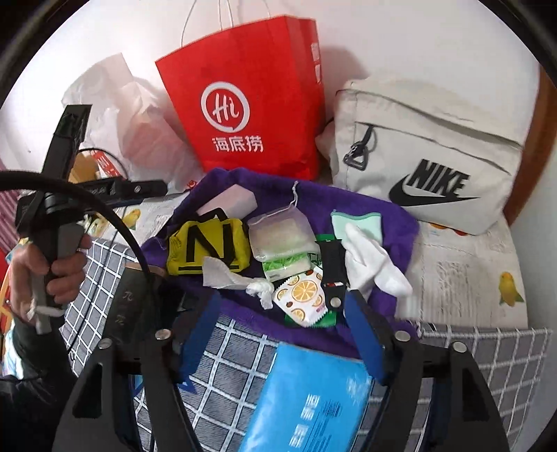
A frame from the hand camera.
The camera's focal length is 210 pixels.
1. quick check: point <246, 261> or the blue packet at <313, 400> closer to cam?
blue packet at <313, 400>
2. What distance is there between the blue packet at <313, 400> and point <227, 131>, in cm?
35.0
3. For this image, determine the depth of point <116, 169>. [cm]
30.4
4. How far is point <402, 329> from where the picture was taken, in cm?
18.0
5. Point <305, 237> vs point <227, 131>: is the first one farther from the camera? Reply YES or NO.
NO
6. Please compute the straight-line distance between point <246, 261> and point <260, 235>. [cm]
3.7
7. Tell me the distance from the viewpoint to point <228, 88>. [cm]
23.0
